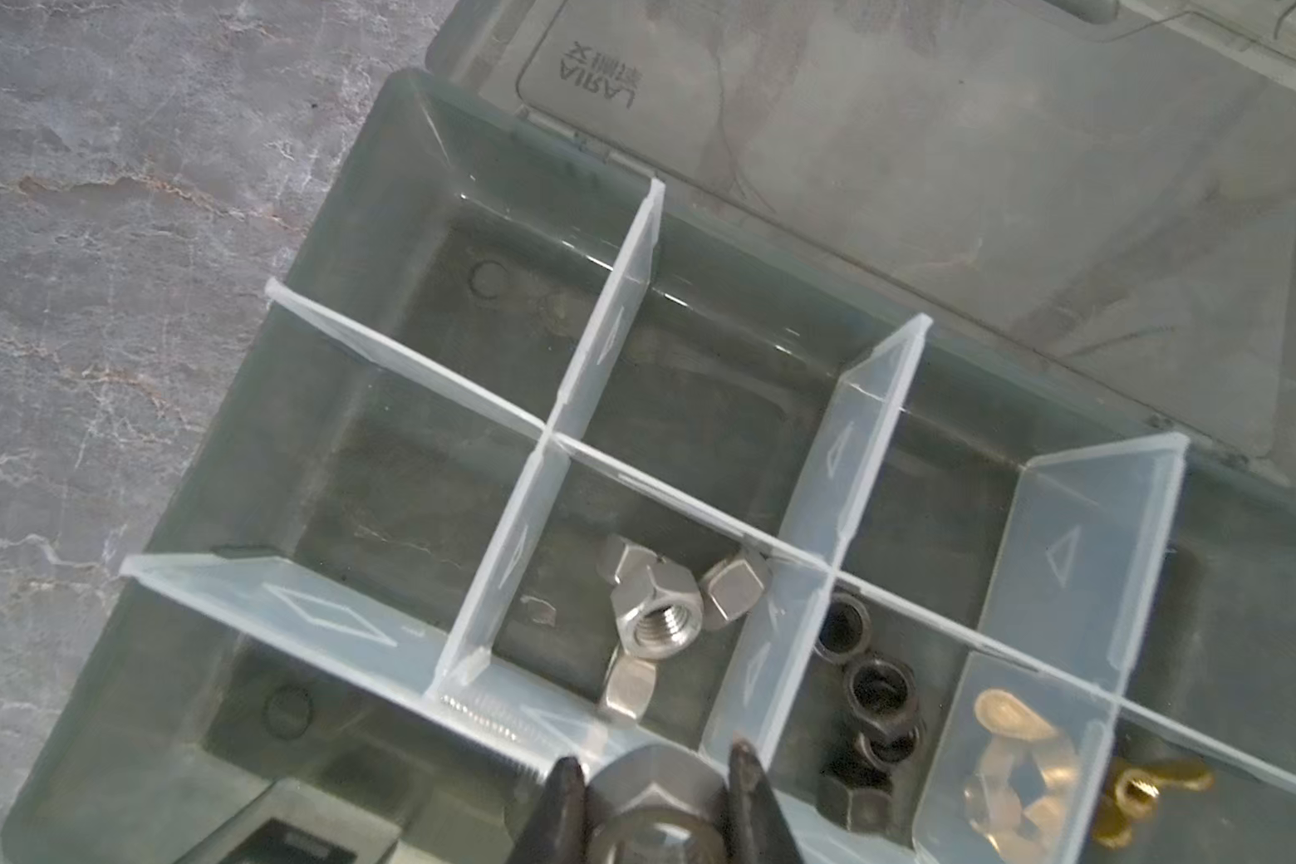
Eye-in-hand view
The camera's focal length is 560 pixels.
Q1. Does the silver nut at x=658, y=606 fit in 5.7 cm of space side to side? (yes/no)
A1. Yes.

Q2. What distance separates the silver nut at x=658, y=606 from the camera? No need to be exact.
A2. Looks like 15 cm.

